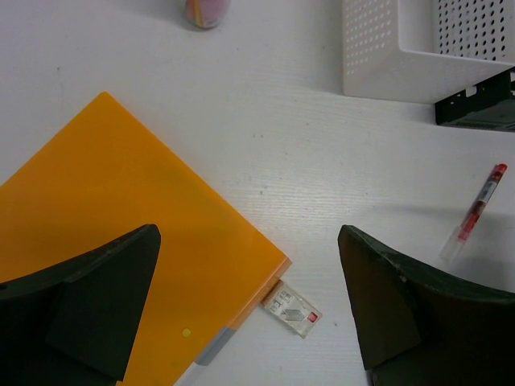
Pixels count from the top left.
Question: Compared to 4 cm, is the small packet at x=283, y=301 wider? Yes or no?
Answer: no

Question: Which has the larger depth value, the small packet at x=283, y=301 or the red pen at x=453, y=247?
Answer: red pen

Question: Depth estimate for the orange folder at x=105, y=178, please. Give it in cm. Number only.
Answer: 28.4

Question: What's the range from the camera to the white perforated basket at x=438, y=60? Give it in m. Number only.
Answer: 0.263

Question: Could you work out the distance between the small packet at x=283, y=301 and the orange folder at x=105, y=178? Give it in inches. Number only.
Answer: 8.0

